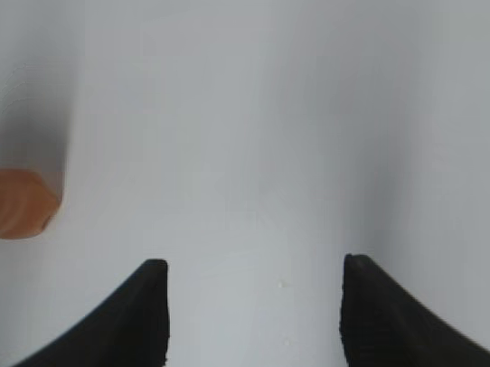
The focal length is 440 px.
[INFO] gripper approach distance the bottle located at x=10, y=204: 22.4 cm
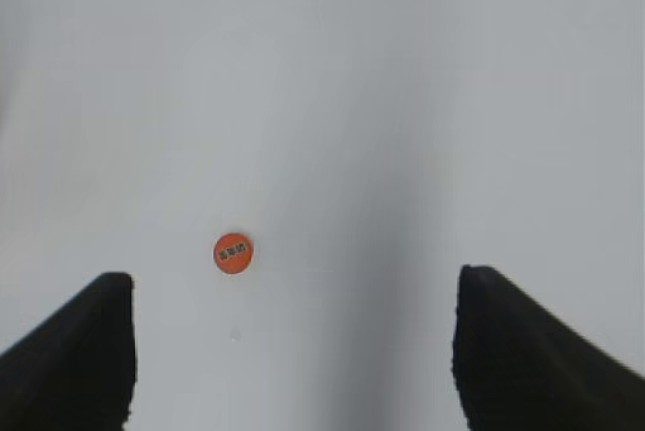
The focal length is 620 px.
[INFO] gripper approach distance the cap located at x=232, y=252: 30.3 cm
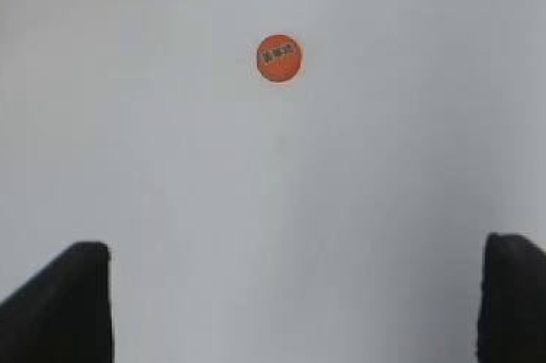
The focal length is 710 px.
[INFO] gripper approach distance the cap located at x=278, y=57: 34.1 cm
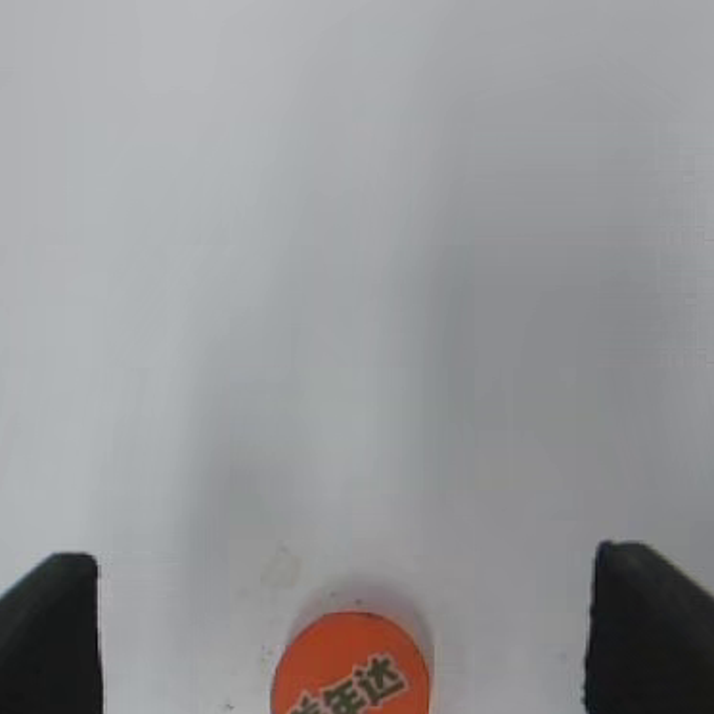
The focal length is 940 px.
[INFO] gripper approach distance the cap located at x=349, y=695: 2.6 cm
